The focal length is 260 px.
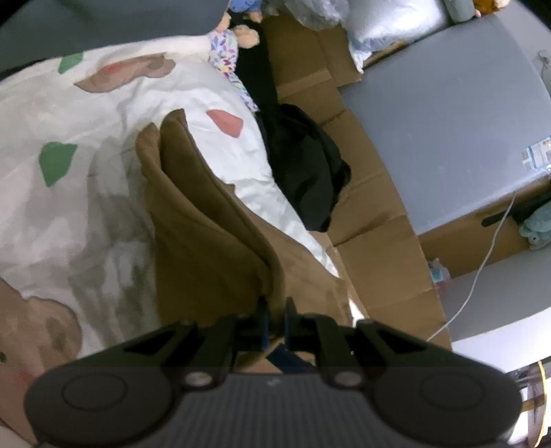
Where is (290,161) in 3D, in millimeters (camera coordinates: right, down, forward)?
(35, -169, 516)

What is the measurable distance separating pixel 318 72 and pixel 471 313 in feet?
2.723

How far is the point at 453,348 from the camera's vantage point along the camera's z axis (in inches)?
22.49

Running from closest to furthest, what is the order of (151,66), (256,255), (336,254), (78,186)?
1. (256,255)
2. (78,186)
3. (151,66)
4. (336,254)

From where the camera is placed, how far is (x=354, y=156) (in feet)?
1.918

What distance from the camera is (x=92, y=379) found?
50 mm

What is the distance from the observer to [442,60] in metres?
0.391

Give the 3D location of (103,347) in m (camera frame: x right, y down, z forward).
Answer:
(-0.175, 0.110, 0.200)

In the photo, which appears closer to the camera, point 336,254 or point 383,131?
point 383,131

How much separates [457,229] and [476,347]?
0.423 metres

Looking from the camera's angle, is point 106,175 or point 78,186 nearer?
point 78,186

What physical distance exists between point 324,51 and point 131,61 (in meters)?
0.442

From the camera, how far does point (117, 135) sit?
0.949ft

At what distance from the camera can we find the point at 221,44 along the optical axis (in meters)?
0.423

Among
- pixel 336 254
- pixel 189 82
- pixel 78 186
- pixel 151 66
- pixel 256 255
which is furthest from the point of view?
pixel 336 254

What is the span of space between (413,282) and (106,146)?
71.5 cm

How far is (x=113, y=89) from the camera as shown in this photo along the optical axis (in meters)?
0.281

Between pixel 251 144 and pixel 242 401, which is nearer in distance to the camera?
pixel 242 401

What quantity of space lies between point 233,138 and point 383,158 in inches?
15.13

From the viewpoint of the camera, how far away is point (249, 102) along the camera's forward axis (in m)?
0.527

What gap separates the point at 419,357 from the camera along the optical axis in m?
0.063

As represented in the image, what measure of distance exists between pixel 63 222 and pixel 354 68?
0.637m

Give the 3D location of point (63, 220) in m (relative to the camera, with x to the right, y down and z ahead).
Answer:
(-0.230, -0.022, 0.206)
